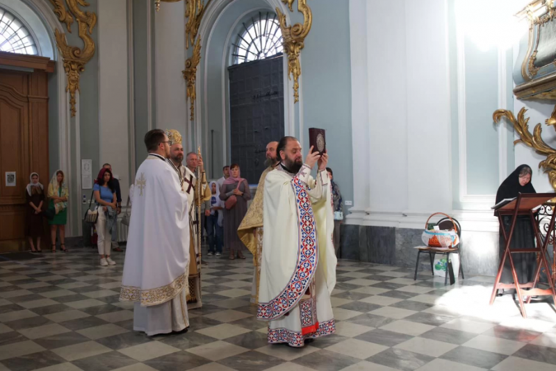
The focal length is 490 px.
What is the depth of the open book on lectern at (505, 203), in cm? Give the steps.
Endpoints: (493, 209), (515, 196)
Actual size ≈ 26.0 cm
Size in the image = sqrt((515 - 493)^2 + (209 - 196)^2) = 26 px
Depth = focal length * actual size / size in the image = 490 * 26.0 / 26 = 490.0 cm
